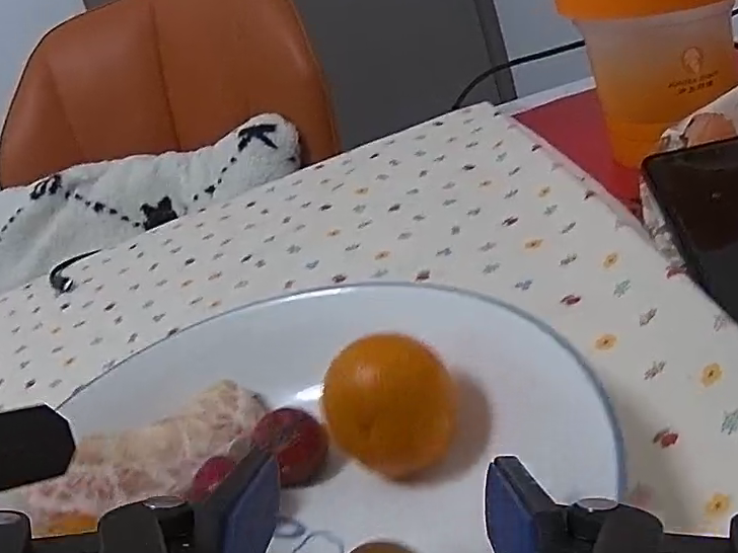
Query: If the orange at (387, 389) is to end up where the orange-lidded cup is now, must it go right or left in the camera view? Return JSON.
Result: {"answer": "right"}
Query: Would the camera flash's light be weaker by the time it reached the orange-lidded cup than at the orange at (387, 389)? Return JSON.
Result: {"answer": "yes"}
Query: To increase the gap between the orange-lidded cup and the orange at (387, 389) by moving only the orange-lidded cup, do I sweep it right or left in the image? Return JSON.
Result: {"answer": "right"}
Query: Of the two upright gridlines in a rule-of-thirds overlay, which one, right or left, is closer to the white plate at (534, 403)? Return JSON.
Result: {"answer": "right"}
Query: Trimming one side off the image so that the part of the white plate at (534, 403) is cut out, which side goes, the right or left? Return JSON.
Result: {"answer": "right"}
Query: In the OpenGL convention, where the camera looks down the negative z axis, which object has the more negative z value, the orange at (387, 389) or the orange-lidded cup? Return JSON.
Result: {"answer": "the orange-lidded cup"}
